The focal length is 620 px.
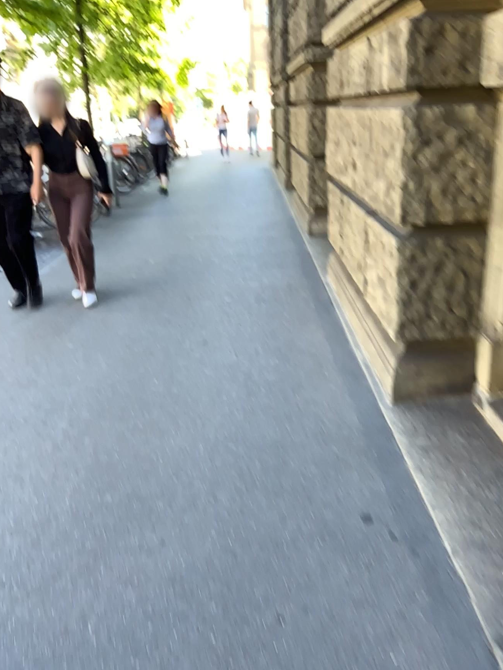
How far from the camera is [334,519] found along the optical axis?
81.3 inches

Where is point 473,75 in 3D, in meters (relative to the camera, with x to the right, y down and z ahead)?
(0.82, -0.96, 2.29)

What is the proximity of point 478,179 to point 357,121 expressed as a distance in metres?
0.95

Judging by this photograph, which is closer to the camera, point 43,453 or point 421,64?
point 421,64

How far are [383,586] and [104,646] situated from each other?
2.57 feet

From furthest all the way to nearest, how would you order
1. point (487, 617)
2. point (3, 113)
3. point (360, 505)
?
1. point (3, 113)
2. point (360, 505)
3. point (487, 617)

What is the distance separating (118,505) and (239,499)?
1.43 feet

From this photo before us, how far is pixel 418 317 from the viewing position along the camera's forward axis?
8.62ft

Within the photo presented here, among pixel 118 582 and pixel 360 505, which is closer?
pixel 118 582

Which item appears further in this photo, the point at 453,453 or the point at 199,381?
the point at 199,381

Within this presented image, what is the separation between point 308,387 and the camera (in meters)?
3.07

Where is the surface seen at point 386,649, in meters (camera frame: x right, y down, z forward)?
(0.34, 0.79, 1.57)

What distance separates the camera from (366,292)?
3.30m

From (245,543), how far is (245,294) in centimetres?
280

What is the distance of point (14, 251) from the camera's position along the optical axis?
452 cm

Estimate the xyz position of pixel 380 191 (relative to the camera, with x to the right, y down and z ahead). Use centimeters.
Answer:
(57, -64, 274)

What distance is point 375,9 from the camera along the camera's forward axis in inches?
102

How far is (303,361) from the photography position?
3.39 meters

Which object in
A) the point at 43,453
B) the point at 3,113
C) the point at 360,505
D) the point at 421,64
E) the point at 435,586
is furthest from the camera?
the point at 3,113

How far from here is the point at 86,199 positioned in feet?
14.9

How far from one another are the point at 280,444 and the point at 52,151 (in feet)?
10.1

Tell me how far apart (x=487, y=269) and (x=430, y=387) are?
23.5 inches

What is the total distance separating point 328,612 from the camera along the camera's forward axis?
5.56 ft
